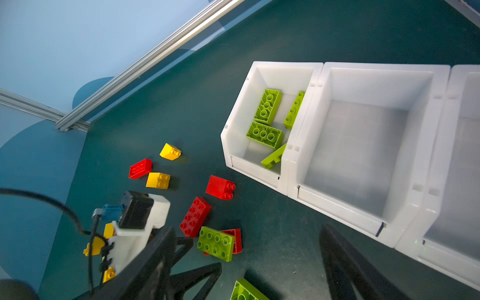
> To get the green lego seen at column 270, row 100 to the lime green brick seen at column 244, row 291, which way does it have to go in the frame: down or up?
Down.
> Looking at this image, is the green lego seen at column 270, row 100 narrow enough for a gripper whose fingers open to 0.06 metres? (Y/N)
Y.
